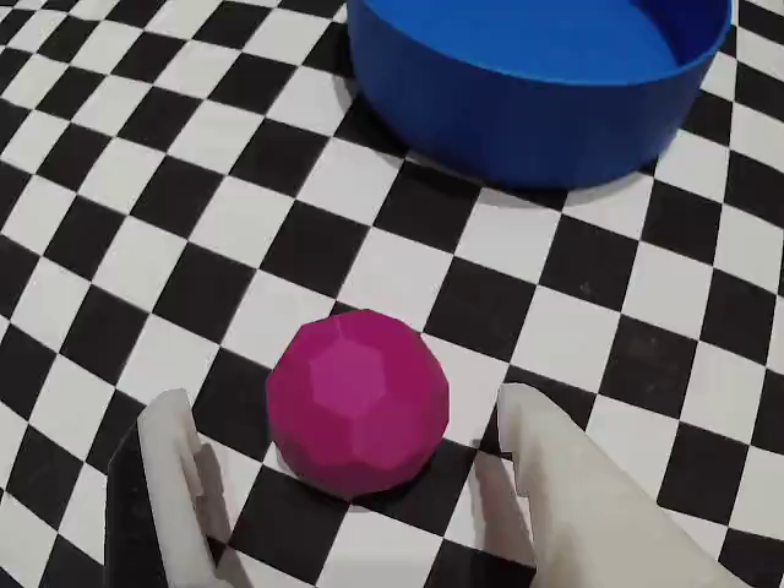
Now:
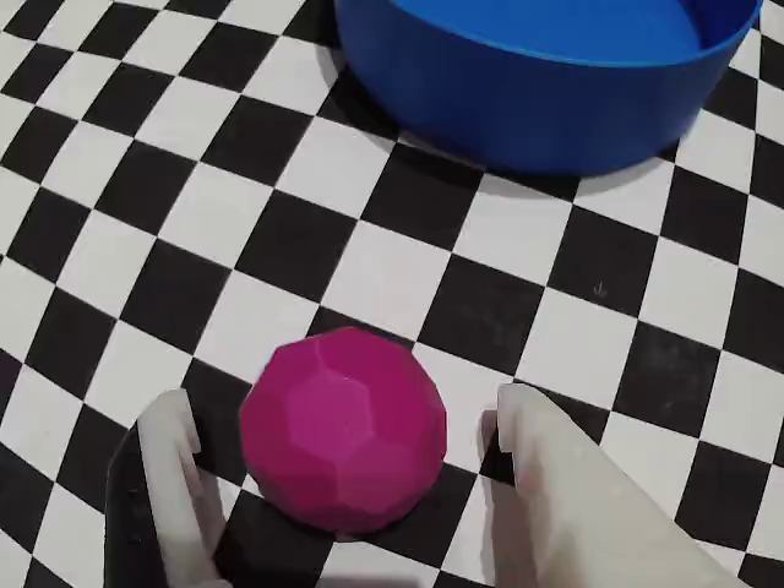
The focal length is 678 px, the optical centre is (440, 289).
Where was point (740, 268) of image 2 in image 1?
[715, 269]
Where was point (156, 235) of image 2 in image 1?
[187, 239]
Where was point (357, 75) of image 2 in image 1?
[369, 101]
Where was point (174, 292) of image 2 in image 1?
[204, 289]
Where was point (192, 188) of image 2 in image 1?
[221, 198]
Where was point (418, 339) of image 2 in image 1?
[424, 330]
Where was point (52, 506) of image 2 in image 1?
[79, 486]
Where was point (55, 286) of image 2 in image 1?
[91, 283]
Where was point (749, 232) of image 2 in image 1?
[722, 236]
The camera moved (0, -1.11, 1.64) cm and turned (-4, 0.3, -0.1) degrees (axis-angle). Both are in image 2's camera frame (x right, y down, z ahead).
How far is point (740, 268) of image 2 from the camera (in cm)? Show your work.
In image 1: (715, 269)
Lens distortion: too large to triangulate
Estimated depth ≈ 13.8 cm
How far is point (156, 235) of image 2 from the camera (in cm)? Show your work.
In image 1: (187, 239)
Lens distortion: too large to triangulate
Estimated depth ≈ 13.5 cm
